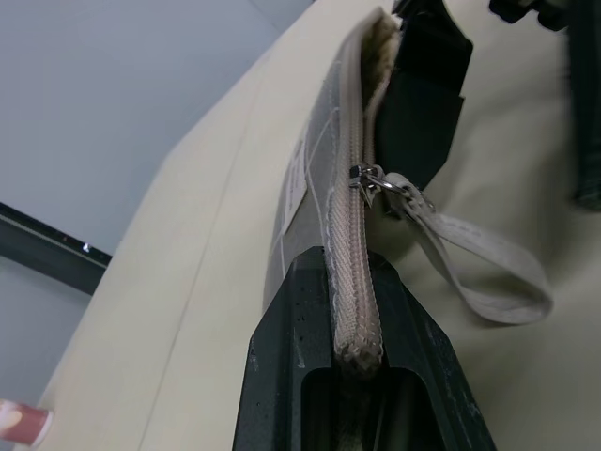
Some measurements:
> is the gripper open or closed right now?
mostly closed, pinching something
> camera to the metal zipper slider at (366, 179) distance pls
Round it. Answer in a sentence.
Looking through the camera, the metal zipper slider at (366, 179) is about 8 cm away.
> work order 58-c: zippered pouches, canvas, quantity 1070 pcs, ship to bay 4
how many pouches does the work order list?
1070 pcs
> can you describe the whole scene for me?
a dark gripper is pinching the end of a greyish zippered pouch with a wrist loop, above a pale cream surface. another dark gripper-like part is by the far end of the pouch, which looks unzipped there. there's a plain grey area beyond the surface and a bit of a red and white object at the left edge.
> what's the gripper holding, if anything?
the end of a zippered fabric pouch
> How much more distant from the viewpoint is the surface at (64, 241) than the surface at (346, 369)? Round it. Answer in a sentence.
The front-to-back separation from the surface at (346, 369) back to the surface at (64, 241) is 76 cm.
